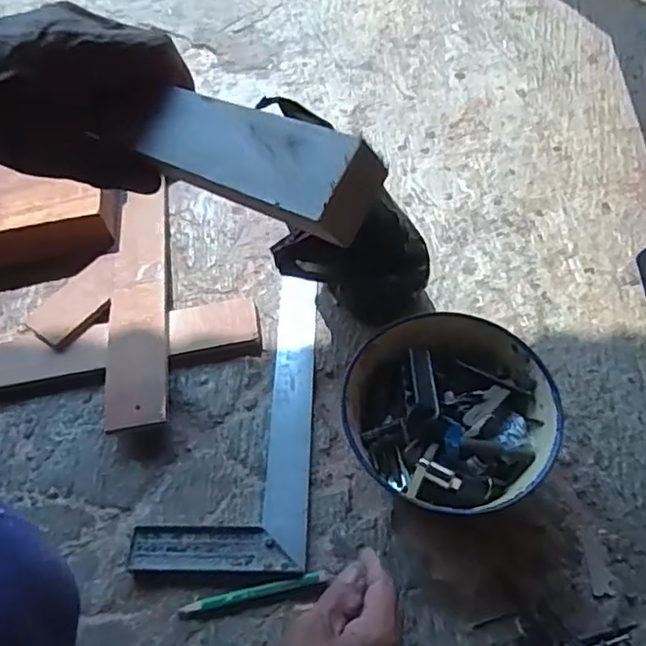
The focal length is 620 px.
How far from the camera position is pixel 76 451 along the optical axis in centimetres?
62.8

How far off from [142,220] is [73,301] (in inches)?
5.54

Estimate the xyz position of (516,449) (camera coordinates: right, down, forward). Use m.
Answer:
(0.167, 0.109, 0.534)

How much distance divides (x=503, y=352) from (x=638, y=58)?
63.1 centimetres

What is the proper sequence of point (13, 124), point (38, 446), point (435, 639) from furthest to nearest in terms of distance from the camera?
point (38, 446) → point (435, 639) → point (13, 124)

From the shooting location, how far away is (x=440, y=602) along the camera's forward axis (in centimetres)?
52.1

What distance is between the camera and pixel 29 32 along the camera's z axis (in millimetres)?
301

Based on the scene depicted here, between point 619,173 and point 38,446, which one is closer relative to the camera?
point 38,446

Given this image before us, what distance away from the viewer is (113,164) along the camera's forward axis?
326mm

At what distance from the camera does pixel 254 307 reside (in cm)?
69.7

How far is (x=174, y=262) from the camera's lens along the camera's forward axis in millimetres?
765

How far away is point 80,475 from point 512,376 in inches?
16.88

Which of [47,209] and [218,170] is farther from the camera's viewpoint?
[47,209]

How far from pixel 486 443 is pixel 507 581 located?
114 millimetres

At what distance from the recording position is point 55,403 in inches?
25.90

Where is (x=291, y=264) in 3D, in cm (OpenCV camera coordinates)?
(-2.9, -5.2, 55.8)

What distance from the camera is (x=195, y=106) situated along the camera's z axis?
0.30 m

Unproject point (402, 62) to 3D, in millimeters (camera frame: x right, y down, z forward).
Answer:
(124, -409, 971)

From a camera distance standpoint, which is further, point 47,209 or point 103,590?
point 47,209

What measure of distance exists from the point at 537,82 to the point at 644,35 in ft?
0.66

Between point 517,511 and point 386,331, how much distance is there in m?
0.20

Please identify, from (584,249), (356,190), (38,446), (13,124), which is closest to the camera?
(356,190)

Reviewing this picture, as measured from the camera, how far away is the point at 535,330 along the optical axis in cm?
67.1
